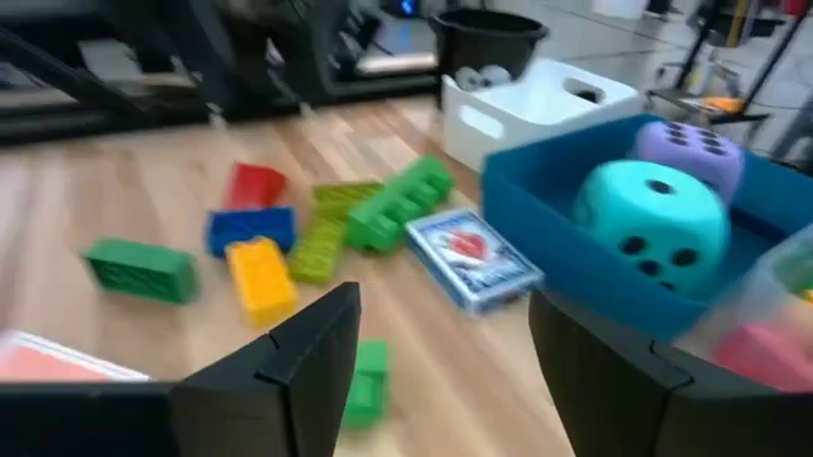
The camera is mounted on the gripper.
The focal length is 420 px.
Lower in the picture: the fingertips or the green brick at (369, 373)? In the picture, the green brick at (369, 373) appears lower than the fingertips.
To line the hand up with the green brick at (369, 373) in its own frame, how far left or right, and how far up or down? It's 3.1cm to the left and 9.2cm down in the gripper's frame.
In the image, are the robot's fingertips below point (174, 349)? No.
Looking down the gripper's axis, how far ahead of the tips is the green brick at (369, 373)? Around 8.2cm forward.
